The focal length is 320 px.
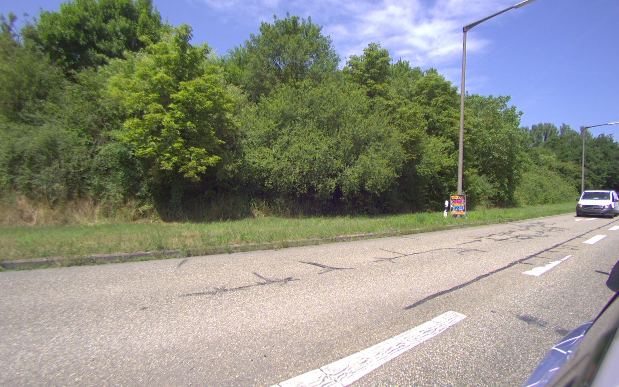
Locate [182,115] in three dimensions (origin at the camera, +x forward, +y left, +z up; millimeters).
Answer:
(11273, 4329, 2530)

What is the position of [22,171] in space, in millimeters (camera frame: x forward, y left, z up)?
(11535, 10197, 640)

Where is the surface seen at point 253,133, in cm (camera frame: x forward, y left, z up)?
(1456, 237, 248)

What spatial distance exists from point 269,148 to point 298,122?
8.83ft

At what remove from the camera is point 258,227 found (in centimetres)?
1002

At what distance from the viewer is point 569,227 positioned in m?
14.1

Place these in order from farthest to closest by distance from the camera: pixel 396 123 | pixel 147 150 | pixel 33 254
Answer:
1. pixel 396 123
2. pixel 147 150
3. pixel 33 254

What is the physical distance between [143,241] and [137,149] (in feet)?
17.0

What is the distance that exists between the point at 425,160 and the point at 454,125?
560 cm

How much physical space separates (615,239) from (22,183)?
2021 cm

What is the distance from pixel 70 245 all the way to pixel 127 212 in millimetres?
6070

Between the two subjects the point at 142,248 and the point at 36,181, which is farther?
the point at 36,181

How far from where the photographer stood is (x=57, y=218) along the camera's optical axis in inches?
455

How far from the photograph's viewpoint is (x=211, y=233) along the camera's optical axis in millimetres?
8652

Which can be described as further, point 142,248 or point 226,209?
point 226,209

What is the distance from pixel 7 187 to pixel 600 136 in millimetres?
83903

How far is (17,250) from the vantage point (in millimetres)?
6291

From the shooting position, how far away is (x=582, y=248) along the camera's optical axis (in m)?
8.51

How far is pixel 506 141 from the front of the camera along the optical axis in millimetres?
29205

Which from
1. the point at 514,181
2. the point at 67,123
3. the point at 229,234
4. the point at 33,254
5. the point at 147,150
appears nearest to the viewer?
the point at 33,254

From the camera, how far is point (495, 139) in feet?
93.7

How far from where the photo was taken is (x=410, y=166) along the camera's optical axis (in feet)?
59.4
